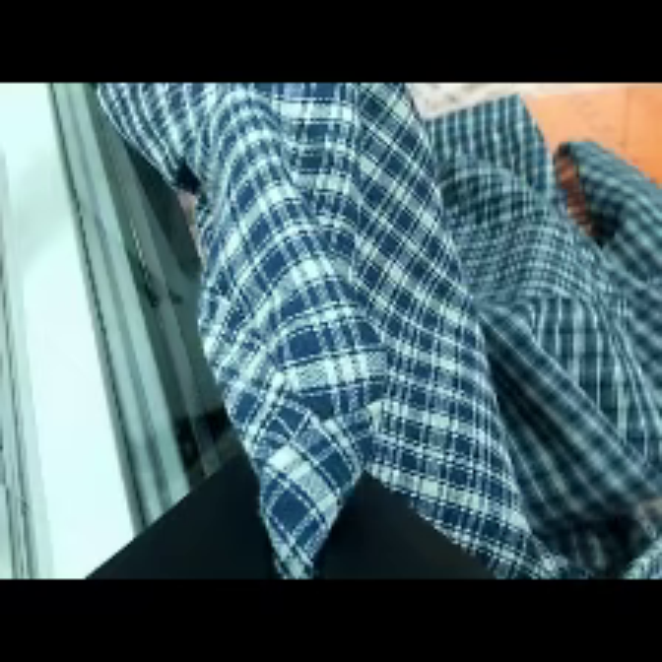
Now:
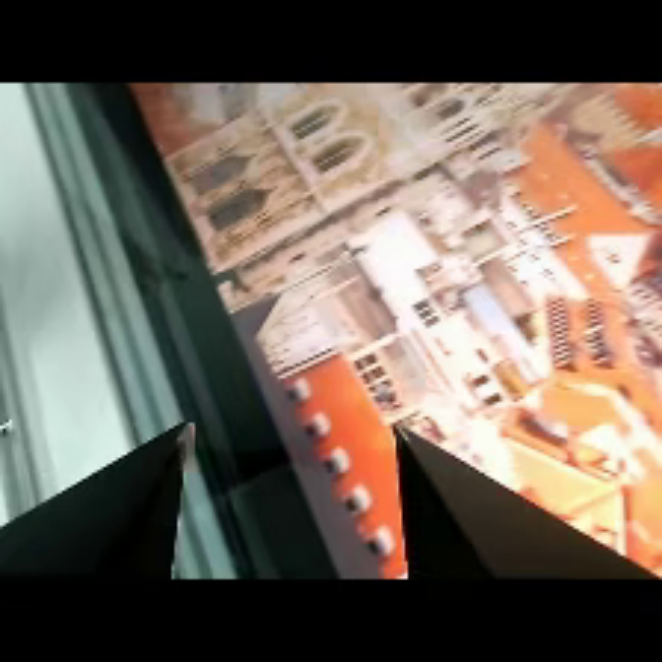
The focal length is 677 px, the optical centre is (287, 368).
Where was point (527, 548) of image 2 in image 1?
on the gripper
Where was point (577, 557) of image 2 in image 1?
on the gripper
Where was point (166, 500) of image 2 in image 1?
on the gripper
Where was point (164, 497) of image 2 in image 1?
on the gripper
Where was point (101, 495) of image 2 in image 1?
on the gripper
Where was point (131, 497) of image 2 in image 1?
on the gripper
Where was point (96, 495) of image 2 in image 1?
on the gripper
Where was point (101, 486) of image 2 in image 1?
on the gripper
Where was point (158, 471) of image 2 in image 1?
on the gripper
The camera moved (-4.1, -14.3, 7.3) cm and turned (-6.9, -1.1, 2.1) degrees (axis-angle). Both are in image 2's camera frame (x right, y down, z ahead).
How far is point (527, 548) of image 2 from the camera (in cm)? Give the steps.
Match in image 1: it moves with the camera, so can't triangulate
Depth ≈ 9.6 cm
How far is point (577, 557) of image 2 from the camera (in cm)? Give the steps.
Match in image 1: it moves with the camera, so can't triangulate
Depth ≈ 9.5 cm
